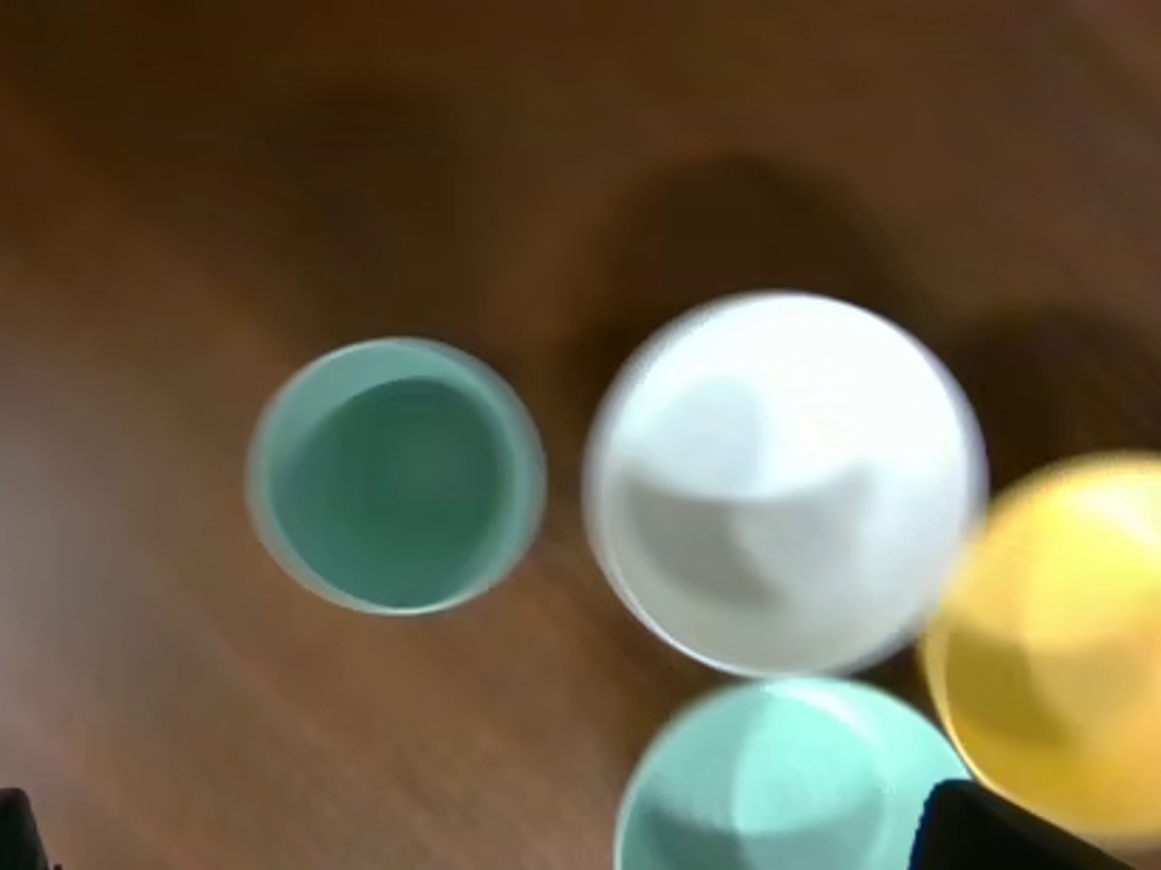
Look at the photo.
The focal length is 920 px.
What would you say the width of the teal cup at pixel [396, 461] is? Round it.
10 centimetres.
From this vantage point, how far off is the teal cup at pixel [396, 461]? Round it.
34 centimetres.
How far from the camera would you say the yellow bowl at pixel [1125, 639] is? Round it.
33 centimetres.
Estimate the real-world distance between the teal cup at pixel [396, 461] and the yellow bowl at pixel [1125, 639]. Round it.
27 centimetres.
